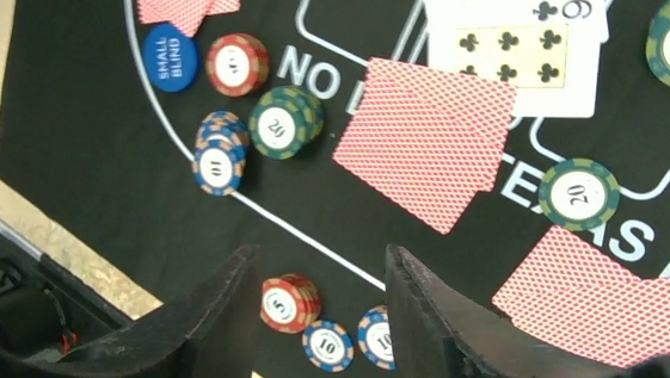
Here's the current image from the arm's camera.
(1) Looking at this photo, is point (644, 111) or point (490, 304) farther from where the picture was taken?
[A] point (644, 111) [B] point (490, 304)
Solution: B
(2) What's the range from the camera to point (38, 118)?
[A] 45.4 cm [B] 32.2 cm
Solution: A
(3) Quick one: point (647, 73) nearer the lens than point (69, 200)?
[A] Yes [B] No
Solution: A
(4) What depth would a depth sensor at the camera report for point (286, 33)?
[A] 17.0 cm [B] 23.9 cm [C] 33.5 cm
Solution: C
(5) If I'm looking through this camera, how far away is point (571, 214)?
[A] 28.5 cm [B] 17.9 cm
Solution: A
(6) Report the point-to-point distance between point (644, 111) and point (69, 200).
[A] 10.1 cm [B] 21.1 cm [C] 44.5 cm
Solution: C
